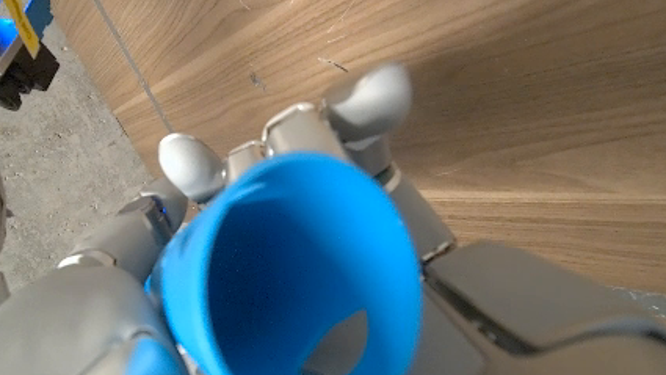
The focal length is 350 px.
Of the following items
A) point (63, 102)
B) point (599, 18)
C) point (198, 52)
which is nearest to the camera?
point (599, 18)

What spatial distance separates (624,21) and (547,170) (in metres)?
0.084

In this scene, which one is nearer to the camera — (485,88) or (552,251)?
(485,88)

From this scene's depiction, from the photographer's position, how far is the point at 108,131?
67.1cm

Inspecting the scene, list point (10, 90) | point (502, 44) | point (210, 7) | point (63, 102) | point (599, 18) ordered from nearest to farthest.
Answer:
point (10, 90)
point (599, 18)
point (502, 44)
point (210, 7)
point (63, 102)

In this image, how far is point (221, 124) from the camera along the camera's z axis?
1.486 feet

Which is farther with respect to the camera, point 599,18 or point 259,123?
point 259,123

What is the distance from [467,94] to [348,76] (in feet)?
0.301

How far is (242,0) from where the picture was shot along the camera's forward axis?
12.83 inches

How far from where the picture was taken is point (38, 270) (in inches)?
22.27

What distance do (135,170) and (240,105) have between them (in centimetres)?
44.9

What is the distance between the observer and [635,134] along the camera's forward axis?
22.8cm

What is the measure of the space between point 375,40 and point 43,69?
22.4 cm

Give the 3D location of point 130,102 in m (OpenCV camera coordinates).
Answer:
(-0.371, -0.145, 0.589)

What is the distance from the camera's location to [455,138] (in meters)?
0.285

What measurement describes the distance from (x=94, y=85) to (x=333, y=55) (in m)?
0.609

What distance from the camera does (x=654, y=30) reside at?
0.666 ft

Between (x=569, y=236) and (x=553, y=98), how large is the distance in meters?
0.093

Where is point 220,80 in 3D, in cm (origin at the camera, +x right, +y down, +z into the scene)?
(-13.6, -11.7, 40.5)

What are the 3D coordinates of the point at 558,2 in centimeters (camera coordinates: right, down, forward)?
(11.1, -8.6, 21.4)

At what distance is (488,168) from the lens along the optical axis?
11.15 inches

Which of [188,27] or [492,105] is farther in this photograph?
[188,27]

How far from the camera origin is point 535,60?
0.233 m
